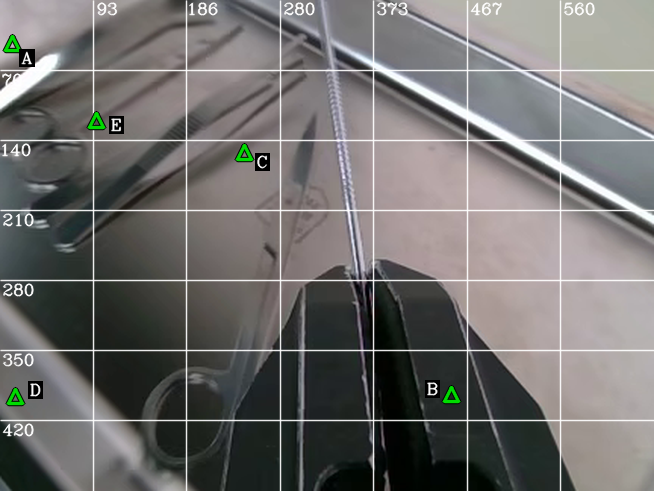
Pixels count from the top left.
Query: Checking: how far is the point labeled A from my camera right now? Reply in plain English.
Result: 22.1 cm.
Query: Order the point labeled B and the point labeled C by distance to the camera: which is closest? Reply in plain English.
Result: The point labeled B, by the look of it.
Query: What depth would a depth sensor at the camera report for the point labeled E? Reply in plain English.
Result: 21.1 cm, roughly.
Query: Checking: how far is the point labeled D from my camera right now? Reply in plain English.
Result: Maybe 13.9 cm.
